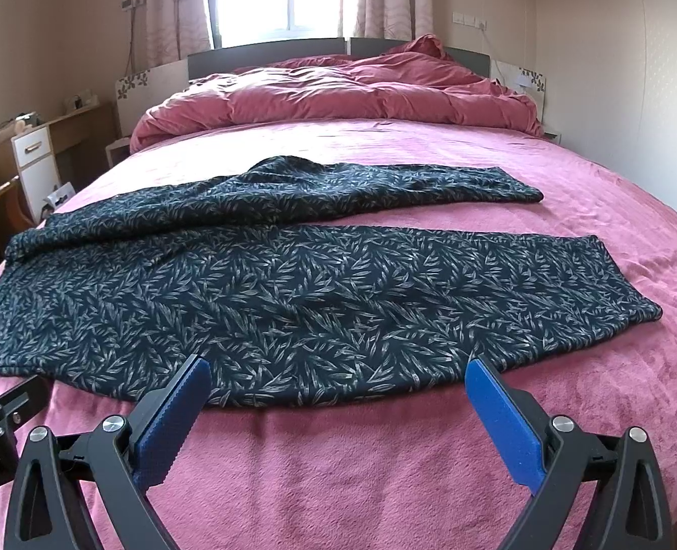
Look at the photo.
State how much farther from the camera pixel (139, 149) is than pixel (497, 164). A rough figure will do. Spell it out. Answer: Three hundred sixty-two millimetres
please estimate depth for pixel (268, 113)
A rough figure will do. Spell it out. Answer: Nine hundred forty-three millimetres
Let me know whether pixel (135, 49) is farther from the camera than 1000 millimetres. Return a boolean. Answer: True
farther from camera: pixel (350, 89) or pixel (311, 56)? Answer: Pixel (311, 56)
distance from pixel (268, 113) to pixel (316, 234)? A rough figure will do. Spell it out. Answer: Eight hundred fifty-three millimetres
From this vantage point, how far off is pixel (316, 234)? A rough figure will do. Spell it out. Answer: Two hundred ninety-five millimetres
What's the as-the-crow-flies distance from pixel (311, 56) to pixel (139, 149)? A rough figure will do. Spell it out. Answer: One thousand eighty-eight millimetres
